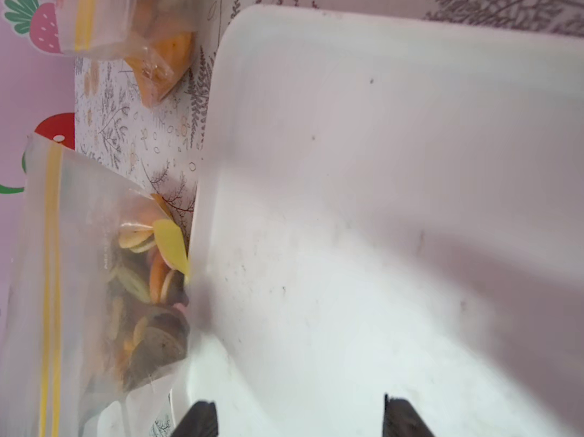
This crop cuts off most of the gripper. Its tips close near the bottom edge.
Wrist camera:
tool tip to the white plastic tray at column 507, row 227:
75 millimeters
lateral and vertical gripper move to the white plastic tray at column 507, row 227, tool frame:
right: 58 millimeters, up: 40 millimeters
